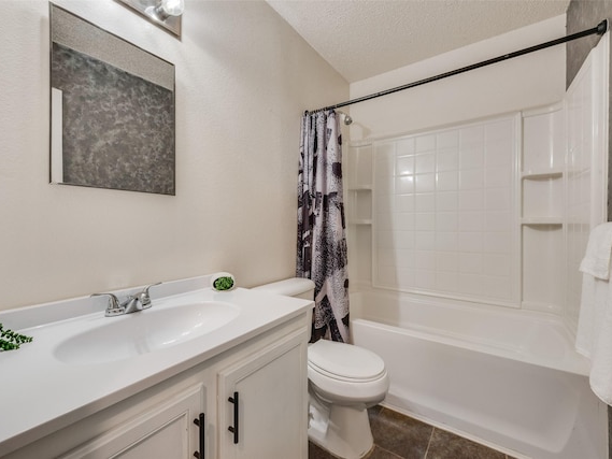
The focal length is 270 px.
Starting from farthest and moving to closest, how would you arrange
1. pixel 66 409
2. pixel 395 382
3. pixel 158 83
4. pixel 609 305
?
pixel 395 382 → pixel 158 83 → pixel 609 305 → pixel 66 409

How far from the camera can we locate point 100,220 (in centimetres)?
92

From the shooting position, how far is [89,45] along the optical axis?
0.89 metres

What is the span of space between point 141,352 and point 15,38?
1.01 m

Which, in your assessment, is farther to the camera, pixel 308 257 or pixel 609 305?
pixel 308 257

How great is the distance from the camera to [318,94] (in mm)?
2108

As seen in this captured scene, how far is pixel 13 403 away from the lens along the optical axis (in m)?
0.44

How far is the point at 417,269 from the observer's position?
2.32 metres

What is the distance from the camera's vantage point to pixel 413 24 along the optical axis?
71.6 inches

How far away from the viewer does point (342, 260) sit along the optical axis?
73.4 inches

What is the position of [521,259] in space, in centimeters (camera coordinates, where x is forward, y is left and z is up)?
(193, -151, -21)

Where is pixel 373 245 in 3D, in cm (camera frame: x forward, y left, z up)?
(251, -63, -15)

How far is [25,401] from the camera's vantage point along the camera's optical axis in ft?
1.46

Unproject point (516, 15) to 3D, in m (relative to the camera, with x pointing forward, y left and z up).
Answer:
(1.77, -1.36, 1.38)

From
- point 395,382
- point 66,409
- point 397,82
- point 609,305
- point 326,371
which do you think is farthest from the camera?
point 397,82

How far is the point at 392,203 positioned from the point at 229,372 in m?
2.06

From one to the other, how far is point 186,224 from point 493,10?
225 cm

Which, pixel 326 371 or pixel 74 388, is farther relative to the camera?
pixel 326 371

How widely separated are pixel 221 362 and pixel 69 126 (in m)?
0.89

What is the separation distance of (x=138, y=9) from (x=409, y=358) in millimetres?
2188

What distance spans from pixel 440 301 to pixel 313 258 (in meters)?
1.19

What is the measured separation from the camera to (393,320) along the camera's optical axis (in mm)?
2396

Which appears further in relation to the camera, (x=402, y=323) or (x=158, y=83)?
(x=402, y=323)
